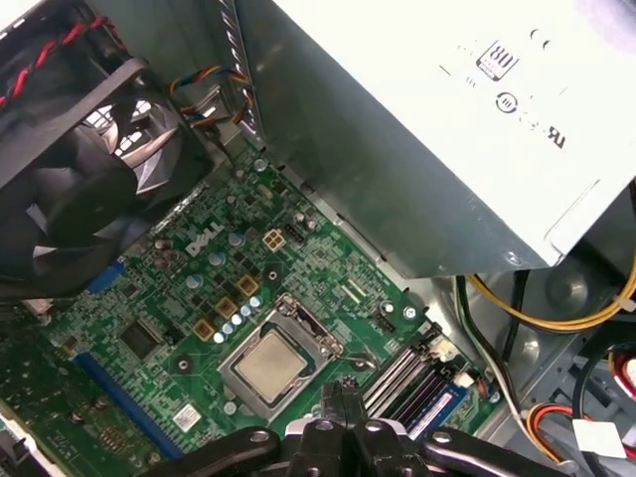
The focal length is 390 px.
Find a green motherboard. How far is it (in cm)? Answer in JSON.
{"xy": [245, 303], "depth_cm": 24.1}
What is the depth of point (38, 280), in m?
0.161
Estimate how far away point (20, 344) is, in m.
0.196
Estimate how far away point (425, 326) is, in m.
0.247
